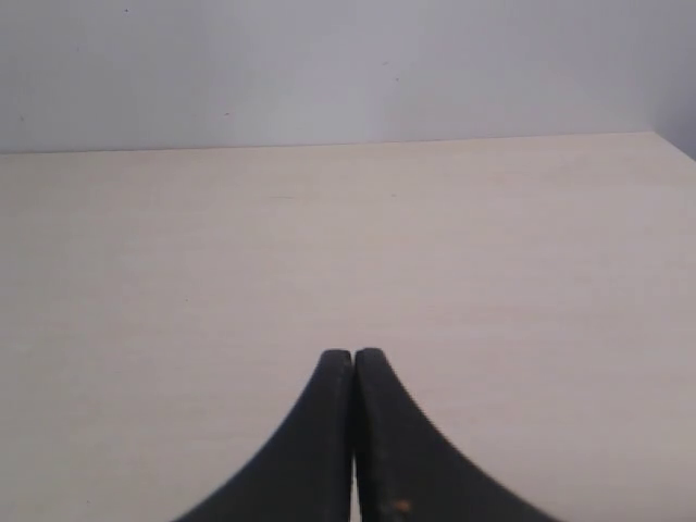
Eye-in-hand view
### Of pixel (575, 423) and pixel (558, 340), which lies nearer to the camera?
1) pixel (558, 340)
2) pixel (575, 423)
2)

### Give the depth of pixel (600, 436) relative to the camera.
1) 149 millimetres
2) 33 millimetres
3) 318 millimetres
4) 70 millimetres
3)

### Determine whether pixel (81, 49) is positioned farther from the camera than pixel (631, 443).
1) No
2) Yes
2)

### From this vantage point, how far off is pixel (504, 139)?
1) 372 millimetres
2) 684 millimetres
2)

### So how far away from us is pixel (498, 459) in this picture?
1) 148 millimetres
2) 305 millimetres
2)

